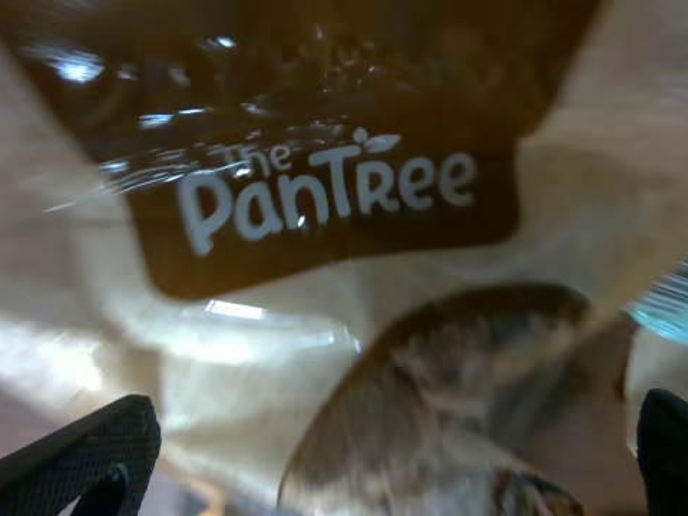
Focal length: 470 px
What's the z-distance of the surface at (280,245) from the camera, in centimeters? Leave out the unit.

8.7

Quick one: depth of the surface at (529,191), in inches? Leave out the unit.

3.3

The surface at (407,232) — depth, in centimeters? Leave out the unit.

8.8

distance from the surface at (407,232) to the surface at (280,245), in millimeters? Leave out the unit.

24

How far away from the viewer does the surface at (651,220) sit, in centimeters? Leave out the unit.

8.6

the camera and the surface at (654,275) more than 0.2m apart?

no

